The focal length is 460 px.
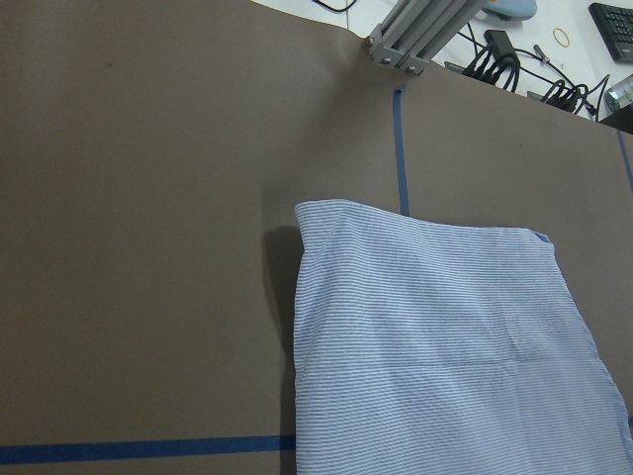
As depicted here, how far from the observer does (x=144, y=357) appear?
309 mm

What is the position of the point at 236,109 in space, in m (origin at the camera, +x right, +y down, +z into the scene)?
(-0.070, -0.115, 0.404)

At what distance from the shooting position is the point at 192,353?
322 millimetres

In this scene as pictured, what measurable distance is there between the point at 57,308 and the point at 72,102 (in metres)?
0.155

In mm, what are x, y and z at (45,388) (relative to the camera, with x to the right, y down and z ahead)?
(-165, 90, 279)

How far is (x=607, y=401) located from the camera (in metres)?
0.463

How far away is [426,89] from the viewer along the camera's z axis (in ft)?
1.701

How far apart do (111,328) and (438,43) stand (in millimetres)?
403

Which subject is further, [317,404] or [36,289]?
[317,404]

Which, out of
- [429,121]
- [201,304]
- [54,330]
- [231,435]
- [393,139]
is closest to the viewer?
[54,330]

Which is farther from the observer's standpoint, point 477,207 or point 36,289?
point 477,207

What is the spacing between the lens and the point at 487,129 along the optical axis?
1.779ft

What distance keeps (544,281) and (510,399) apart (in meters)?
0.137

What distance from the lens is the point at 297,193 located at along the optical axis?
0.403 meters

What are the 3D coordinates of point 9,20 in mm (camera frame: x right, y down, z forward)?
(-231, -165, 343)

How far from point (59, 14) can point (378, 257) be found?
32.0 centimetres

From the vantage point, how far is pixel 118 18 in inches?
15.07

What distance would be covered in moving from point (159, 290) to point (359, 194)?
0.201 metres

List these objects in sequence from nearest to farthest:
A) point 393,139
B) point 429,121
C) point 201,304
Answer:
point 201,304 < point 393,139 < point 429,121

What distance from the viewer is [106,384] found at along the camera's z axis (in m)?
0.294

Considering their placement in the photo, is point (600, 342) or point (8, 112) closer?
point (8, 112)

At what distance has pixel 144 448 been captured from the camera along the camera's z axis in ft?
0.956

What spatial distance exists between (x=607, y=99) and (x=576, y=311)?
0.597m
